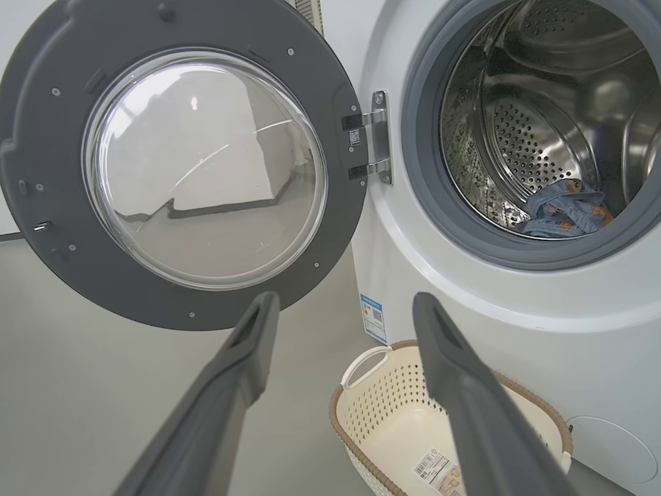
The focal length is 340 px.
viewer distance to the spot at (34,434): 64 centimeters
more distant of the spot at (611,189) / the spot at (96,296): the spot at (611,189)
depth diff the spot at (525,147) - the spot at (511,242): 15 centimeters
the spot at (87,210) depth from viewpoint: 37 centimeters
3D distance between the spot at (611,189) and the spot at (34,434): 112 centimeters
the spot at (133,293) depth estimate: 42 centimeters
